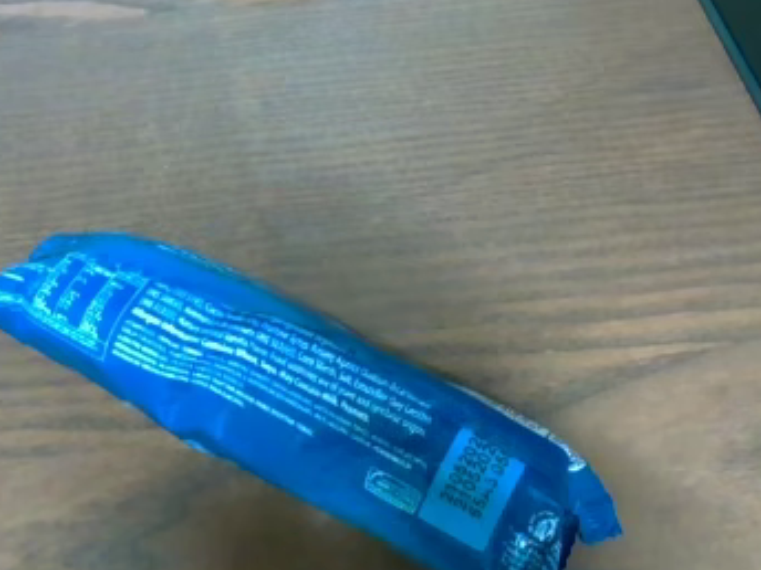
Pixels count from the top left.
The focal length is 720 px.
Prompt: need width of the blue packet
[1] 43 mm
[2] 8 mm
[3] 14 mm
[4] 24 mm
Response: [1]

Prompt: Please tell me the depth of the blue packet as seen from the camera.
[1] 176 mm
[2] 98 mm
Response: [1]

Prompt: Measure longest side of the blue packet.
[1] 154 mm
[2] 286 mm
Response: [1]

